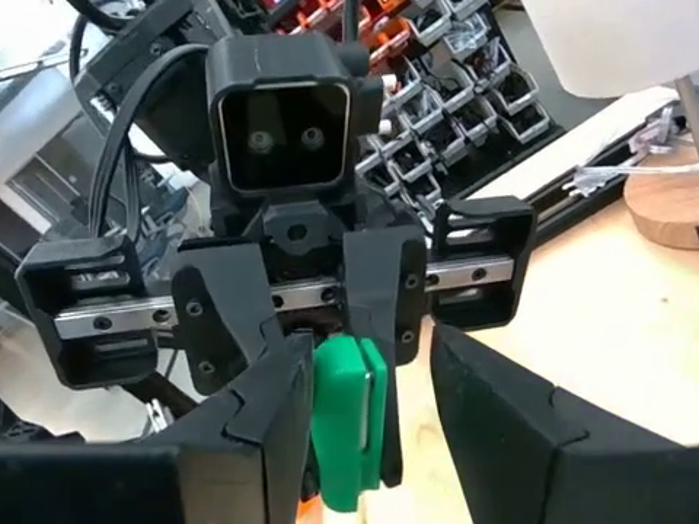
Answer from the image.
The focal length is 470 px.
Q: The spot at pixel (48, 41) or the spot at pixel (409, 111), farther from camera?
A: The spot at pixel (48, 41).
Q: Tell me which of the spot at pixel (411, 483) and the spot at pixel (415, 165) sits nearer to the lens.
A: The spot at pixel (411, 483).
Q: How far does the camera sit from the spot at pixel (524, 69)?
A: ~6.7 feet.
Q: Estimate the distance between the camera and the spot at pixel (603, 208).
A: ~1.7 feet.
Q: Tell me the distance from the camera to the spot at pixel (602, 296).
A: ~1.5 feet.
